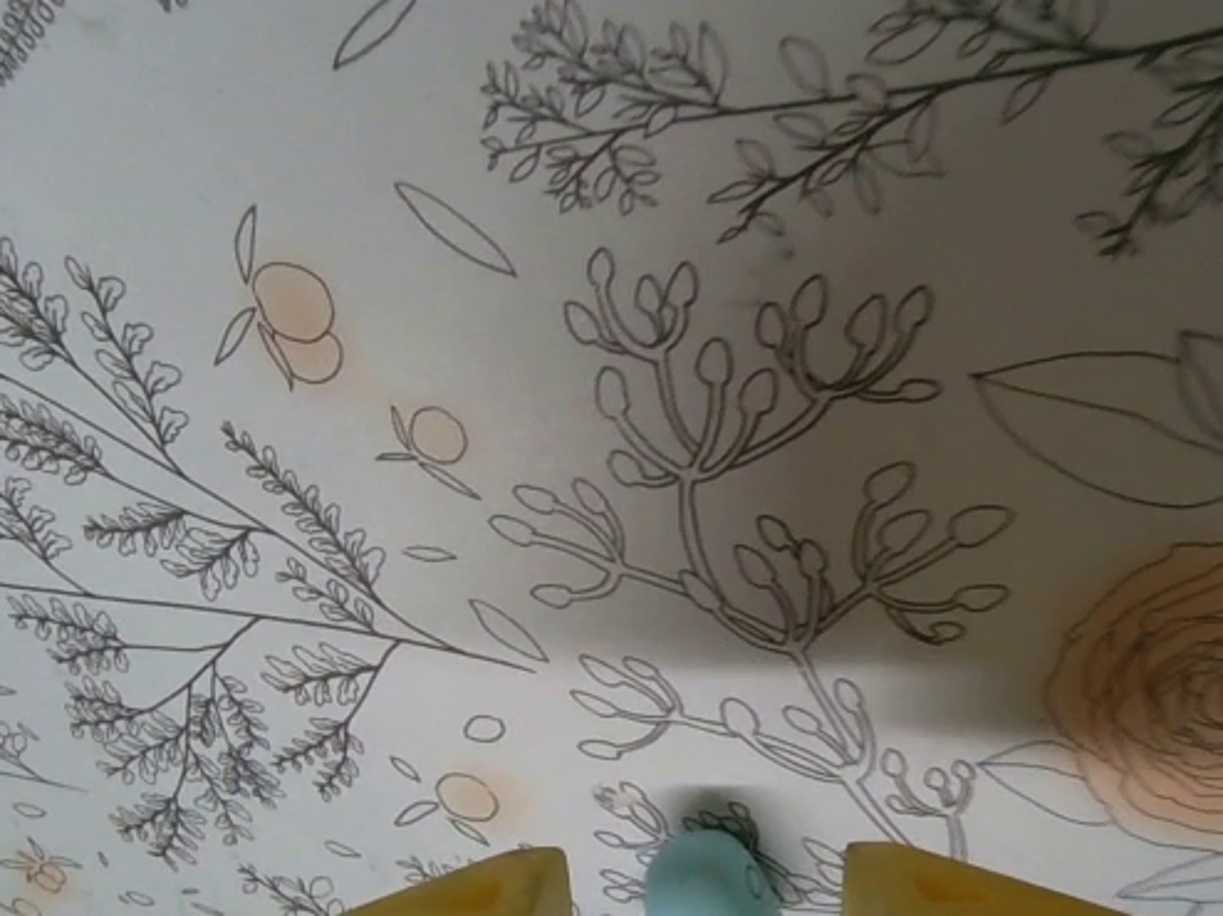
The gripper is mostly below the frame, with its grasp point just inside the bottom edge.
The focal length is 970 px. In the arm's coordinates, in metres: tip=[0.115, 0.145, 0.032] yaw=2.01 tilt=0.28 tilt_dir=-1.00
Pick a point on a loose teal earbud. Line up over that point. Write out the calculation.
Loose teal earbud: at (714, 904)
Where the gripper would land: (761, 727)
Gap right in the picture ~ -0.004 m
Gap up in the picture ~ -0.019 m
Picture right, in the arm's axes = (cos(yaw), sin(yaw)) = (cos(2.01), sin(2.01)) = (-0.425, 0.905)
Picture up, in the arm's axes = (-sin(yaw), cos(yaw)) = (-0.905, -0.425)
Move = gap right * picture right + gap up * picture up = -0.004 * (-0.425, 0.905) + (-0.019) * (-0.905, -0.425) = (0.019, 0.004) m
Target = tip + move = (0.115, 0.145) + (0.019, 0.004) = (0.134, 0.149) m
Length of the move = sqrt(0.019**2 + 0.004**2) = 0.019 m
Lined up to begin with (within 0.02 m)? 0.019 < 0.02, so yes
